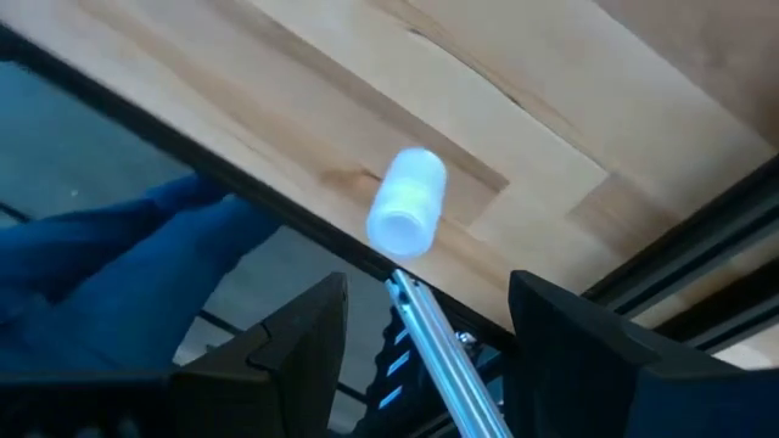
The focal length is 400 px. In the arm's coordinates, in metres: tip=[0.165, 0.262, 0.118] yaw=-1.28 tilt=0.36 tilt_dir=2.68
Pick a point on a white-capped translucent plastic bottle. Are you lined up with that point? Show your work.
White-capped translucent plastic bottle: at (404, 214)
Going straight down, the gripper lands at: (476, 121)
Offset right in the picture ~ -0.024 m
Offset up in the picture ~ -0.020 m
Picture right, in the arm's axes = (cos(yaw), sin(yaw)) = (cos(-1.28), sin(-1.28)) = (0.287, -0.958)
Picture up, in the arm's axes = (-sin(yaw), cos(yaw)) = (0.958, 0.287)
Move = offset right * picture right + offset up * picture up = -0.024 * (0.287, -0.958) + (-0.020) * (0.958, 0.287) = (-0.026, 0.017) m
Goal = tip + move = (0.165, 0.262) + (-0.026, 0.017) = (0.139, 0.279) m
Distance to move = sqrt((-0.026)**2 + 0.017**2) = 0.031 m
Lined up (within 0.02 m)? 0.031 >= 0.02, so no
